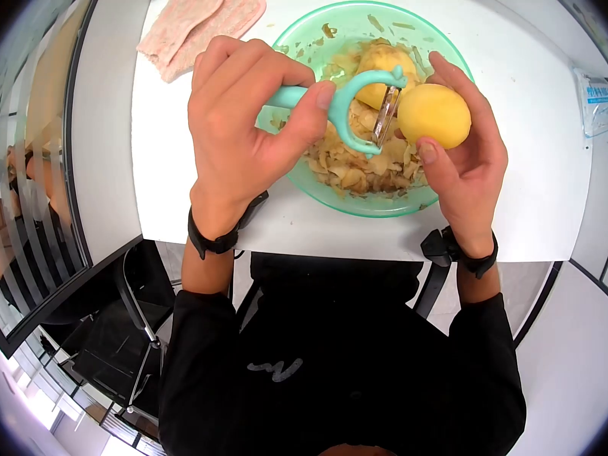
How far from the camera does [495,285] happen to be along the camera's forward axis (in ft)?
0.851

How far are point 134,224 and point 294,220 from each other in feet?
0.917

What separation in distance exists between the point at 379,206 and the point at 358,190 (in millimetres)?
30

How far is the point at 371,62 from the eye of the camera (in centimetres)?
18.7

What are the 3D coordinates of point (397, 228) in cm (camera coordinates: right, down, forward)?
(12.9, 0.1, 30.6)

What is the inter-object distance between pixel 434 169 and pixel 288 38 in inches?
6.96

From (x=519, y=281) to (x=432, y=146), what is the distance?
1.730 metres

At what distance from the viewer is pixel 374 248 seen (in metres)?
0.322

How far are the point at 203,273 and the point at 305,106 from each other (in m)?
0.254

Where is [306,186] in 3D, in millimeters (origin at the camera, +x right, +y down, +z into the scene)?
(2, -40, 224)

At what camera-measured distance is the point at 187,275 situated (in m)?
0.301

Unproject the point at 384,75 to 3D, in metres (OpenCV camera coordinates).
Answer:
(0.046, -0.087, 0.107)

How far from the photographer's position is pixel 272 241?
33.2 cm

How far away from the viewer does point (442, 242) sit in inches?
9.34

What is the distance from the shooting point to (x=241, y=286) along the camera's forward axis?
1220 millimetres

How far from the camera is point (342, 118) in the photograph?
5.32 inches

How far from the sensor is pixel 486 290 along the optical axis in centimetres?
25.5

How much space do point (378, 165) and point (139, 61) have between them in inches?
16.18
